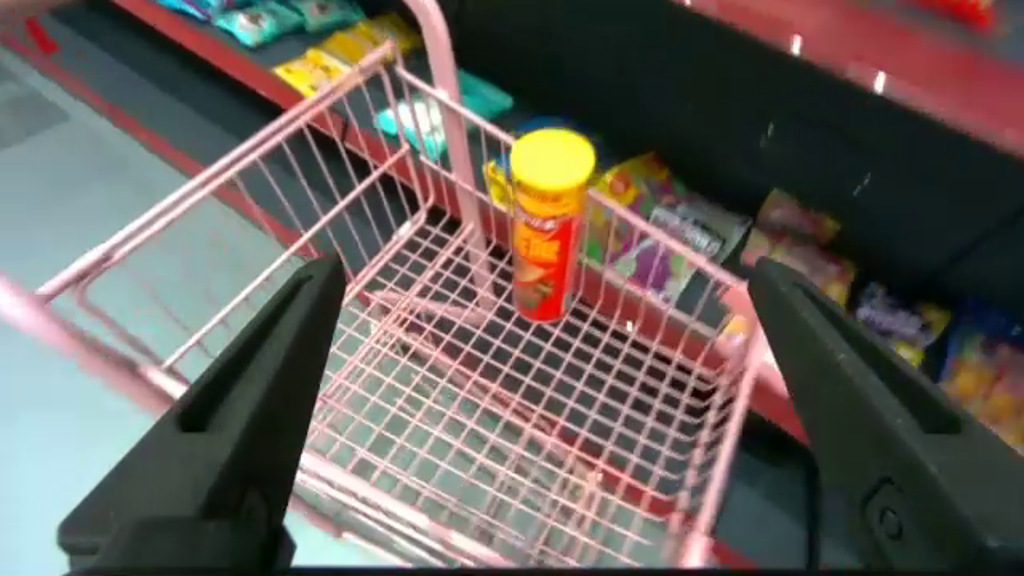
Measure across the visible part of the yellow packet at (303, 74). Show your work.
True size ≈ 9.1 cm
Edge pixels: (288, 84), (330, 57)
Apparent size = √((330 − 288)² + (84 − 57)²) = 50 px
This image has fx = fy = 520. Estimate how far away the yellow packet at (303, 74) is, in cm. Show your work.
Depth = focal length × true size ÷ apparent size = 520 × 9.1 ÷ 50 = 94.6 cm
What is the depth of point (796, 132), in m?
0.73
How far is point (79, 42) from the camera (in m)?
1.53
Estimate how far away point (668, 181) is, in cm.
85.4
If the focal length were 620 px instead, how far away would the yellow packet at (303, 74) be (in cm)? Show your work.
Depth = focal length × true size ÷ apparent size = 620 × 9.1 ÷ 50 = 112.8 cm
